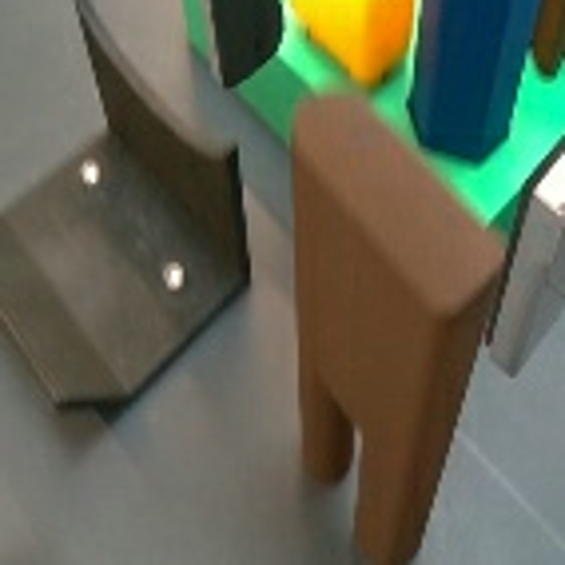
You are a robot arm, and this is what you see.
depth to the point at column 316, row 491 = 11 in
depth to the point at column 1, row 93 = 16 in
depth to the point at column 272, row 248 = 13 in
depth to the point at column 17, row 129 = 15 in
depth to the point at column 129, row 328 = 12 in
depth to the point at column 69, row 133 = 15 in
